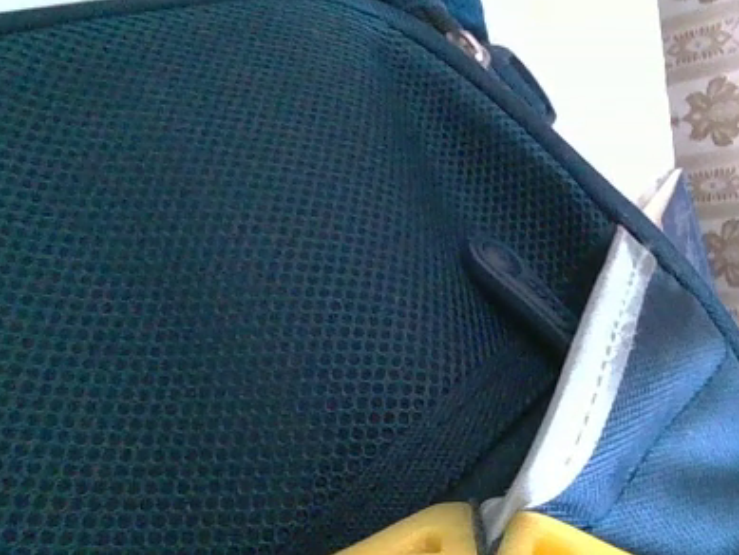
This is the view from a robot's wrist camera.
Query: I'm checking: the surface at (586, 73) further than 13 inches from the camera? Write 1 for yes and 0 for no.
Result: 1
Query: Tell me whether the surface at (282, 219) is closer to the camera than the white reflective strip at (610, 360). Write 1 for yes and 0 for no.
Result: 0
Query: At what distance from the camera does the surface at (287, 457) appear? Measure in inches. A rough figure will do. Tell me briefly.
Result: Roughly 4 inches.
Query: Compute the depth of the surface at (639, 101) in camera coordinates. Measure in inches. A rough figure will do. Tell me briefly.
Result: Estimated at 24 inches.
Query: Estimate the camera's range to the surface at (711, 183). Measure in inches. A rough figure will do. Tell me briefly.
Result: Close to 28 inches.
Query: What's the z-distance of the surface at (671, 69) from the camera? Measure in inches. A rough figure will do. Tell me briefly.
Result: Close to 28 inches.
Query: How far away from the viewer does the surface at (285, 103) sit? Measure in inches. A rough figure will do. Tell me briefly.
Result: 5 inches, roughly.
Query: How far is the surface at (671, 69) to the white reflective strip at (610, 360)? Measure in inches. A rough figure will do. Tell me briefly.
Result: approx 28 inches
